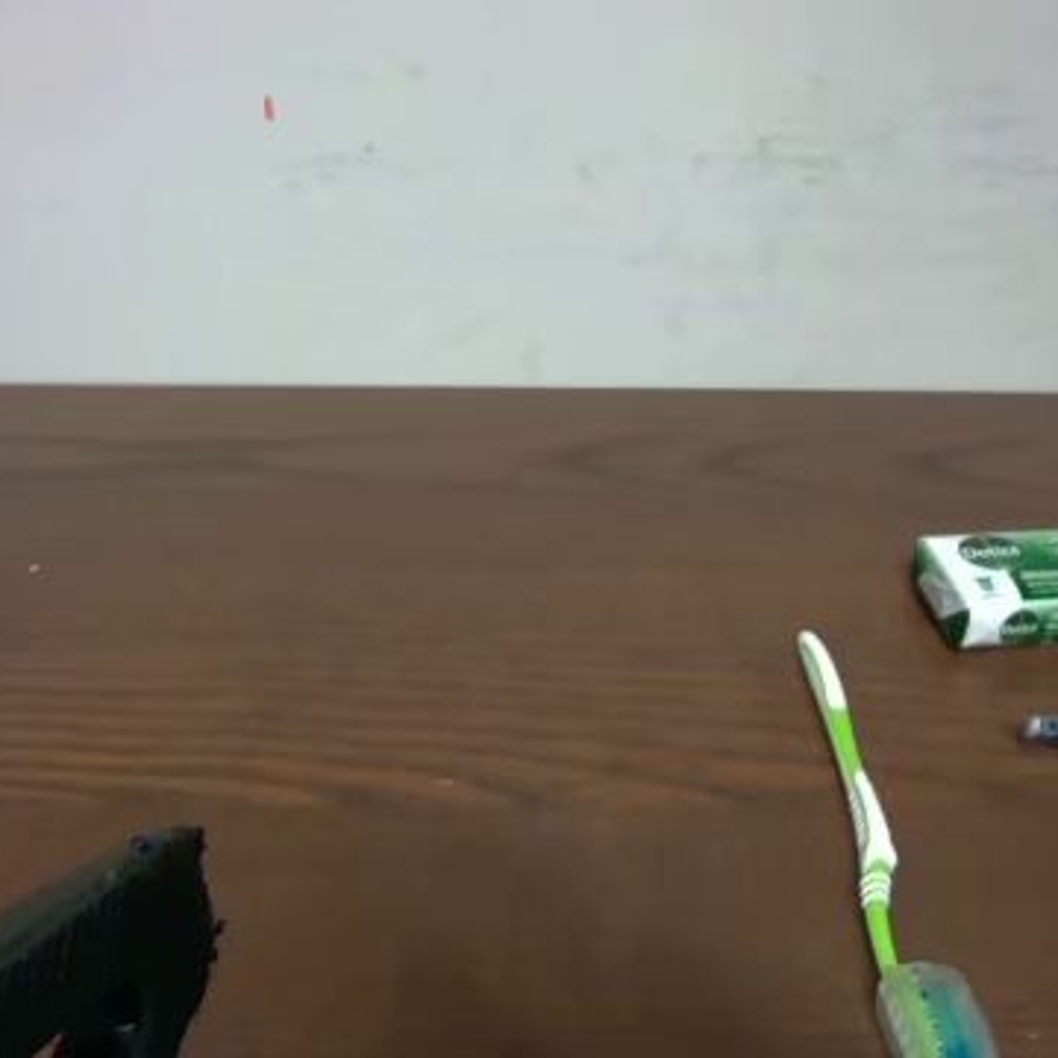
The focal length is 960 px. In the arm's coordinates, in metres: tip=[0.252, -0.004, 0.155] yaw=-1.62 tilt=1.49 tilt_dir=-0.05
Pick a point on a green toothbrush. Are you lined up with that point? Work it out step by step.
Green toothbrush: pixel (918, 997)
Spot straight below the gripper: below the image
Gap right in the image ≈ 0.077 m
Gap up in the image ≈ 0.086 m
Image right, in the arm's axes = (cos(yaw), sin(yaw)) = (cos(-1.62), sin(-1.62)) = (-0.049, -0.999)
Image up, in the arm's axes = (-sin(yaw), cos(yaw)) = (0.999, -0.049)
Move = gap right × image right + gap up × image up = 0.077 × (-0.049, -0.999) + 0.086 × (0.999, -0.049) = (0.082, -0.081) m
New position = tip + move = (0.252, -0.004) + (0.082, -0.081) = (0.334, -0.085) m
Length of the move = √(0.082² + (-0.081)²) = 0.115 m
Lined up (within 0.02 m)? 0.115 ≥ 0.02, so no
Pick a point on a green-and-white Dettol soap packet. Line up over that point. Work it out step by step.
Green-and-white Dettol soap packet: pixel (1041, 586)
Spot straight below the gripper: below the image
Gap right in the image ≈ 0.165 m
Gap up in the image ≈ 0.255 m
Image right, in the arm's axes = (cos(yaw), sin(yaw)) = (cos(-1.62), sin(-1.62)) = (-0.049, -0.999)
Image up, in the arm's axes = (-sin(yaw), cos(yaw)) = (0.999, -0.049)
Move = gap right × image right + gap up × image up = 0.165 × (-0.049, -0.999) + 0.255 × (0.999, -0.049) = (0.247, -0.177) m
New position = tip + move = (0.252, -0.004) + (0.247, -0.177) = (0.499, -0.181) m
Length of the move = √(0.247² + (-0.177)²) = 0.304 m
Lined up before moving (within 0.02 m)? 0.304 ≥ 0.02, so no
